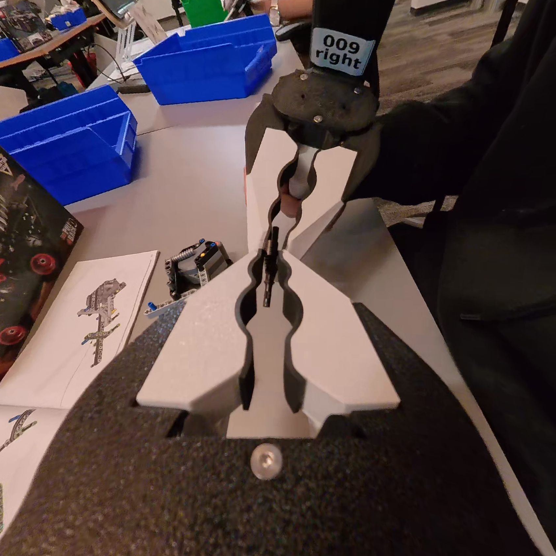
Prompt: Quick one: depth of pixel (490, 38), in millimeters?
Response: Roughly 2300 millimeters.

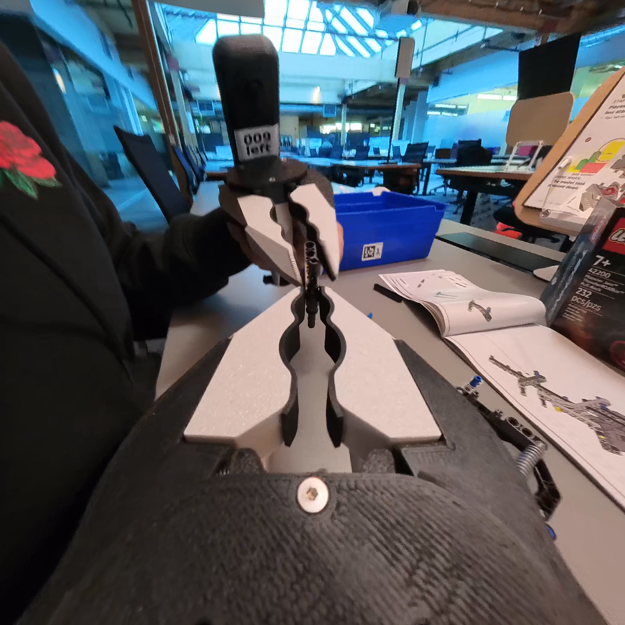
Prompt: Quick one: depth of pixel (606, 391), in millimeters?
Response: Roughly 234 millimeters.

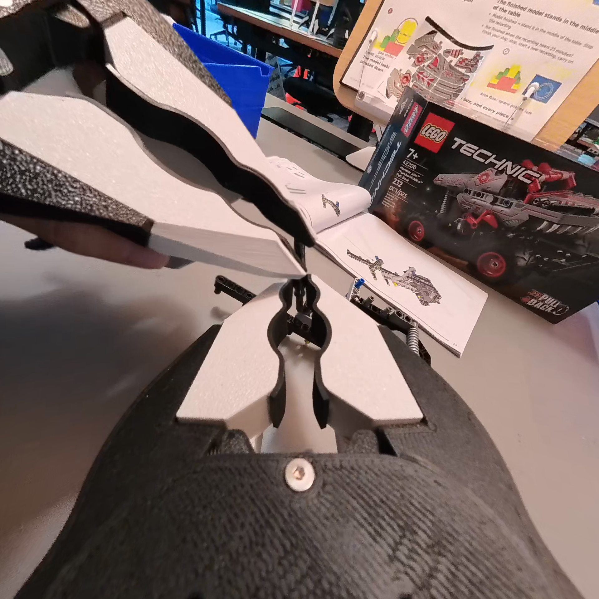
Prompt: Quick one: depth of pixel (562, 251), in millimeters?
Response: Roughly 263 millimeters.

